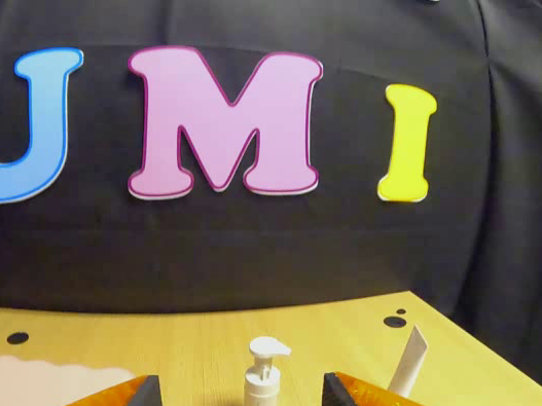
[request] Tell me how far into the scene the small white pump bottle @ (262, 388) sits, measured from the camera. (in inches) Digits only.
[reply] 13.2
[request] As seen in the photo, which lies farther from the camera: the slim white tube @ (408, 362) or the surface at (438, 284)?
[reply] surface at (438, 284)
[request] Does the surface at (172, 286) lie farther from the camera than the surface at (107, 54)?
[reply] Yes
